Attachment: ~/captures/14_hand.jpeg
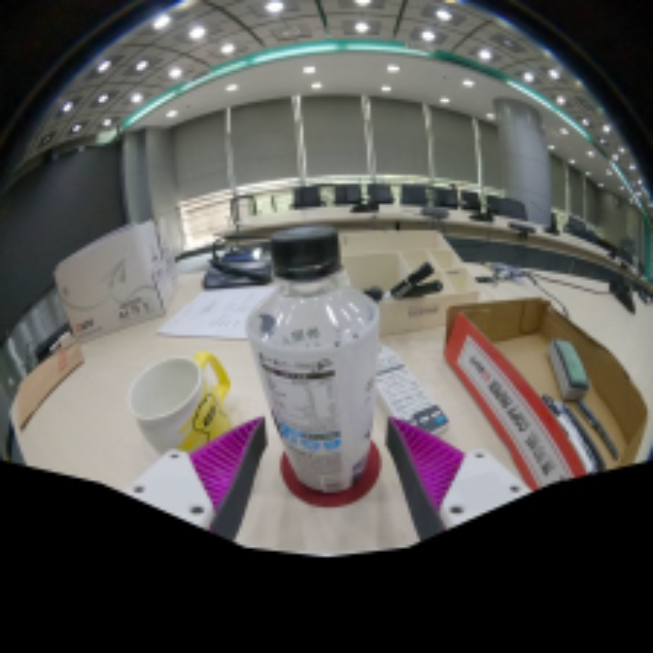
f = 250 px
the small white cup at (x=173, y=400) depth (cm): 21.9
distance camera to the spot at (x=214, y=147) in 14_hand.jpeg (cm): 369.7
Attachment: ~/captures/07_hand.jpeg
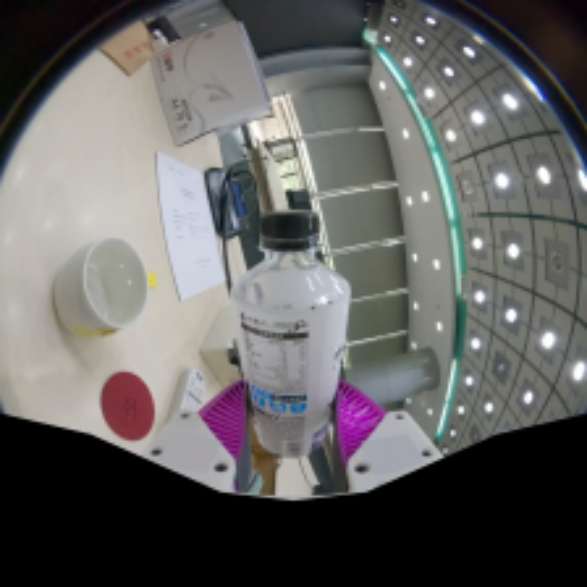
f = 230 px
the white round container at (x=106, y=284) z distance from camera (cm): 18.2
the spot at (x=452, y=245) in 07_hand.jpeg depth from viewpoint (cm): 286.2
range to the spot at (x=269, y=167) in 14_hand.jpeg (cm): 413.5
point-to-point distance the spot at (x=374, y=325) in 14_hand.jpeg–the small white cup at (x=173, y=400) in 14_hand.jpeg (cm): 22.3
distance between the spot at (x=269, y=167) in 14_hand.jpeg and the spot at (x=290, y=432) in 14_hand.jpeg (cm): 517.8
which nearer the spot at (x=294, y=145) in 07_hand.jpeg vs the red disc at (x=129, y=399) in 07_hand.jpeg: red disc at (x=129, y=399) in 07_hand.jpeg
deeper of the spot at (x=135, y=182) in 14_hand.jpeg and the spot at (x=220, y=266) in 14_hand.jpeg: spot at (x=135, y=182) in 14_hand.jpeg
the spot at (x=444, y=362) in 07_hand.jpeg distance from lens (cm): 364.4
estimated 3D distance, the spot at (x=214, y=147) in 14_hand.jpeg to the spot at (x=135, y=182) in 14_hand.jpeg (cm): 173.6
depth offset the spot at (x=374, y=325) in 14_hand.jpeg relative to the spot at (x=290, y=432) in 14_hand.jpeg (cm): -2.1
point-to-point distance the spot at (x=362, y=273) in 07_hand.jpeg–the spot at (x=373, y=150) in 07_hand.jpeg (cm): 297.7
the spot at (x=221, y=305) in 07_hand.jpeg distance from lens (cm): 52.1
